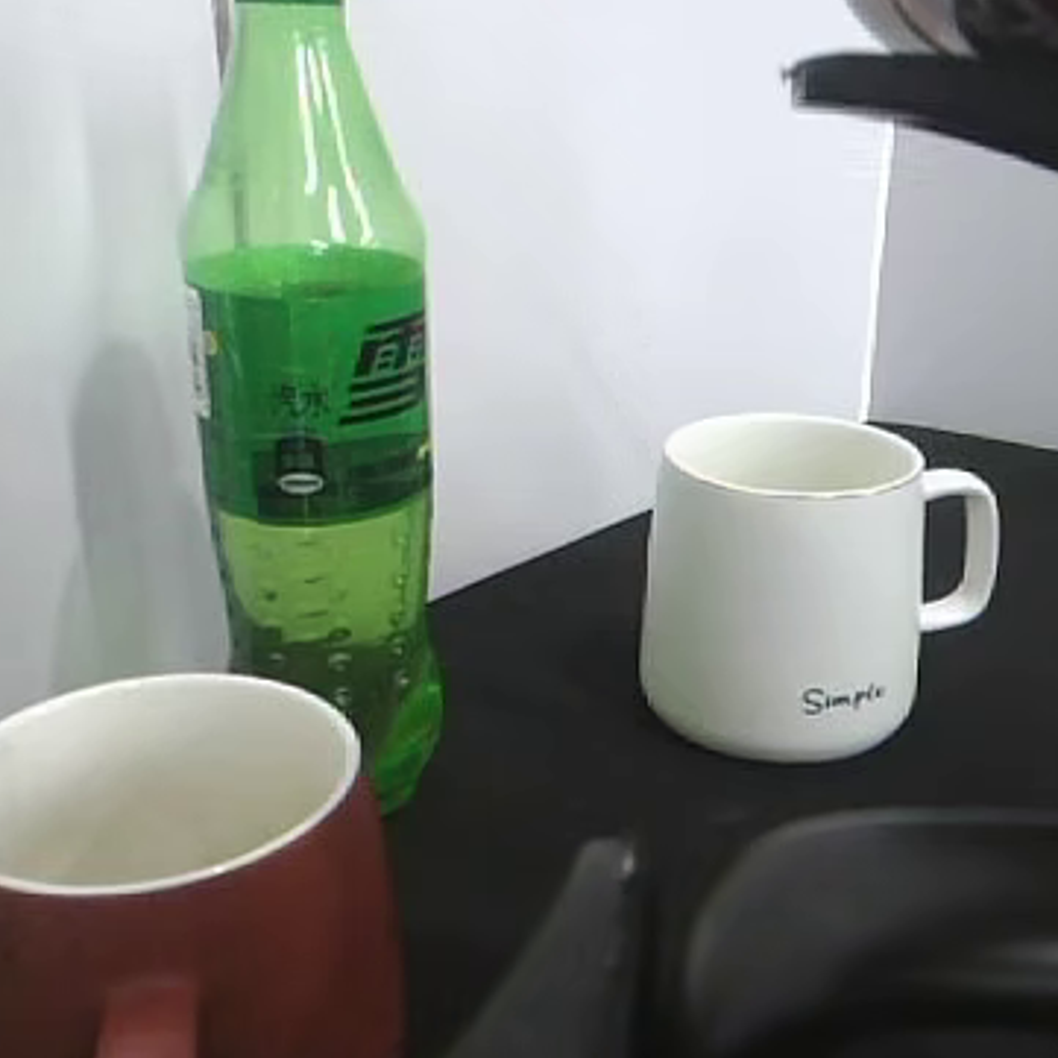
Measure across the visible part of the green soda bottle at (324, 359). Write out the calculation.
Real size ≈ 5.8 cm
Edge pixels: (198, 364), (429, 356)
Size in pixels = √((429 − 198)² + (364 − 356)²) = 231 px
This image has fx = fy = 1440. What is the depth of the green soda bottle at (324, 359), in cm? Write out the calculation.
Depth = focal length × real size / size in pixels = 1440 × 5.8 / 231 = 36.2 cm
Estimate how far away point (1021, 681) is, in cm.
52.3
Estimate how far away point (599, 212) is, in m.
0.604
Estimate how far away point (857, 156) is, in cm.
77.4
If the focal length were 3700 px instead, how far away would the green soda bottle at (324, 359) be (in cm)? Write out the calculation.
Depth = focal length × real size / size in pixels = 3700 × 5.8 / 231 = 92.9 cm
